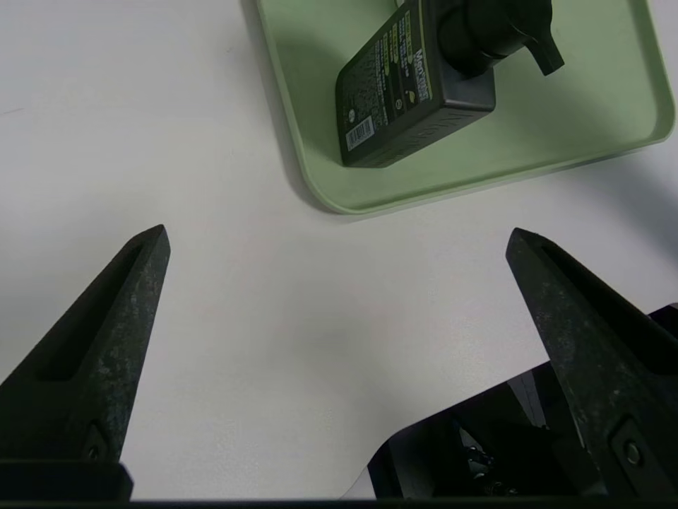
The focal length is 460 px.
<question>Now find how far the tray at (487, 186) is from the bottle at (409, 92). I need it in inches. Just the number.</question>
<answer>6.0</answer>
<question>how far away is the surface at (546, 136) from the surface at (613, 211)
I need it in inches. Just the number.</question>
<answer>3.7</answer>
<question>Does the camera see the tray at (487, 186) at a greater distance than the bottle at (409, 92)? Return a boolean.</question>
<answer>true</answer>
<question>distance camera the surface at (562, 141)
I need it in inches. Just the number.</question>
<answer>15.4</answer>
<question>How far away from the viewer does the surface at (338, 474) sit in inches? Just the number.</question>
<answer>10.9</answer>
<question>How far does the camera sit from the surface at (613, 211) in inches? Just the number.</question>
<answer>16.2</answer>
